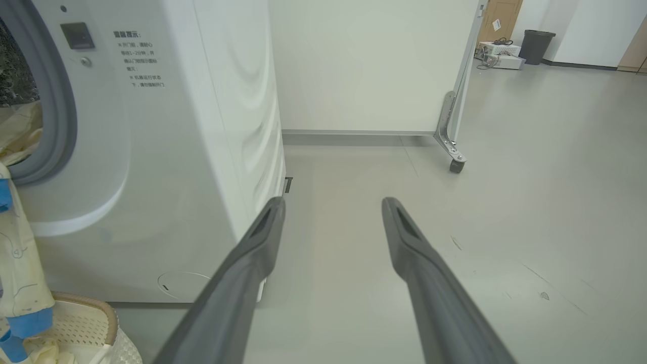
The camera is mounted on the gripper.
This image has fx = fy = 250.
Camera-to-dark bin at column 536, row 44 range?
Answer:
Somewhere near 91.9 in.
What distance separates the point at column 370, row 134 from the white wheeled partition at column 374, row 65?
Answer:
Around 7.9 in.
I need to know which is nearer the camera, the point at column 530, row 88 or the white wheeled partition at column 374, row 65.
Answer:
The white wheeled partition at column 374, row 65 is closest.
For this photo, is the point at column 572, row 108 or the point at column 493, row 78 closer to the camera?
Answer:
The point at column 572, row 108 is nearer the lens.
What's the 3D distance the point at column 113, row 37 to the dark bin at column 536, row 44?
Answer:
Roughly 134.6 in.
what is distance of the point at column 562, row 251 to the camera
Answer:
It's 19.6 in away.
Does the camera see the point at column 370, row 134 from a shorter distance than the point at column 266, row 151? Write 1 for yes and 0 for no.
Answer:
0
